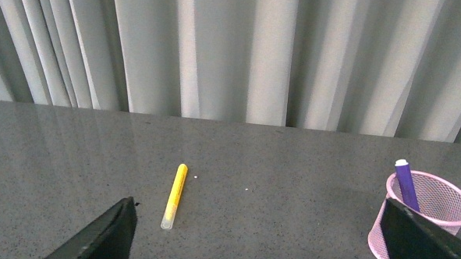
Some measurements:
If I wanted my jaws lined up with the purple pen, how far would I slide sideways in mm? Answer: Right by 199 millimeters
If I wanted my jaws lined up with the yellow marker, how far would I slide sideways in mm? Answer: Left by 89 millimeters
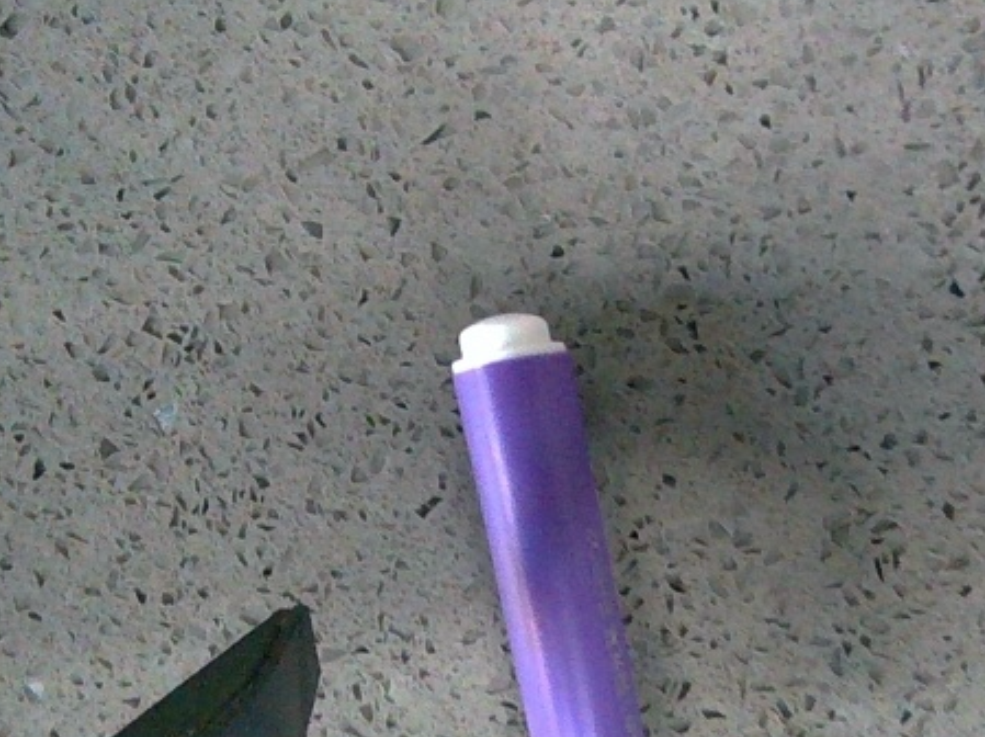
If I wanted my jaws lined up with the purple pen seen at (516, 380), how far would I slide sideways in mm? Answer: Left by 17 millimeters
